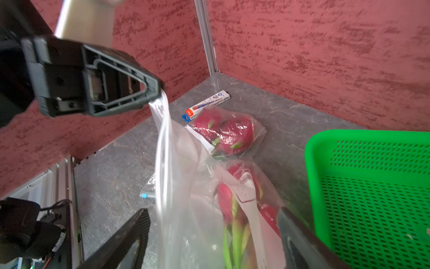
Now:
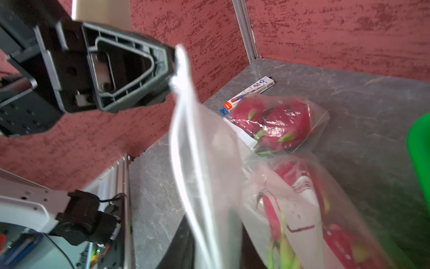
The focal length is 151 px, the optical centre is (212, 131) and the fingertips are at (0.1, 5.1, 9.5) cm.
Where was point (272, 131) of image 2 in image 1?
[226, 139]
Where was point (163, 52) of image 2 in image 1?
[155, 82]
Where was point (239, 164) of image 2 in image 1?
[198, 167]
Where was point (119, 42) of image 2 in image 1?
[117, 66]
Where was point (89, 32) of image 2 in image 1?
[88, 53]
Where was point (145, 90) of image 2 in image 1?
[137, 104]
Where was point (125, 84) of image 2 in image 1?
[118, 98]
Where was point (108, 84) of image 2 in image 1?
[101, 95]
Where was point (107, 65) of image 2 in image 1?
[101, 80]
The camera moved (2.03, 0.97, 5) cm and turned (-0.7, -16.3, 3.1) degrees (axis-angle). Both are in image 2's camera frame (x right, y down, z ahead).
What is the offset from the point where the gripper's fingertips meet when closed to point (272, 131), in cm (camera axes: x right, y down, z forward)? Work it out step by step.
Same point in image 1: (226, 139)
Lens distortion: small
Without the rotation = (226, 139) rotated by (0.7, 16.3, -3.1) degrees = (272, 136)
Shift in y = 136 - 131 = 5 px, too small to triangulate
Depth by eye: about 30.6 cm
Right of the camera = (x - centre x) * depth / focal length = (272 - 212) * 30.6 / 151 = 12.2 cm
Down from the camera = (y - centre y) * depth / focal length = (131 - 131) * 30.6 / 151 = 0.0 cm
Offset = (right, down, depth) - fingertips = (12.2, 0.0, 30.6) - (0.1, 5.1, 9.5) = (12.1, -5.1, 21.1) cm
If I closed now, would that point be between the fingertips? no
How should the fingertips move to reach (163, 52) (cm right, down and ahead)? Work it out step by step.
Same point in image 1: (155, 82)
Lens distortion: small
Without the rotation = (155, 82) rotated by (0.7, 16.3, -3.1) degrees = (198, 85)
Shift in x = 198 - 163 = 35 px
Pixels from centre = 198 - 212 = -14 px
Depth = (focal length * move right - pixels from centre * move ahead) / shift = (151 * 2.03 - (-14) * 5) / 35 = (306.53 - (-70)) / 35 = 376.53 / 35 = 10.8 cm
Right of the camera: about -3.5 cm
Down from the camera: about -5.3 cm
Offset = (right, down, depth) - fingertips = (-3.5, -5.3, 10.8) - (0.1, 5.1, 9.5) = (-3.6, -10.4, 1.3) cm
If I closed now, would that point be between the fingertips? no
